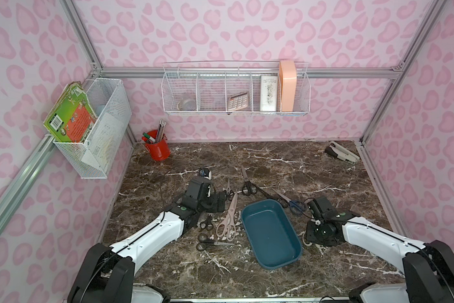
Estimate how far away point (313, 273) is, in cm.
83.1
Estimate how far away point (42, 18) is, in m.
0.71
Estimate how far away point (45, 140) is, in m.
0.69
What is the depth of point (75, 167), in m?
0.78
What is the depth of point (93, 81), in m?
0.89
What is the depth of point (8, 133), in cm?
60.6
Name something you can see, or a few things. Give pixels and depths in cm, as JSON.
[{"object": "large black handled scissors", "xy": [249, 188], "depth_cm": 104.7}, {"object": "black scissors lying sideways", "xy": [201, 245], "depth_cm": 89.1}, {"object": "clear tape roll", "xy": [185, 104], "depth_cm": 94.7}, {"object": "green red booklet", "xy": [71, 118], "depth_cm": 73.6}, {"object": "pink rectangular box", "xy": [288, 77], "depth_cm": 82.4}, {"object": "white wire shelf basket", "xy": [252, 88], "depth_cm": 90.4}]
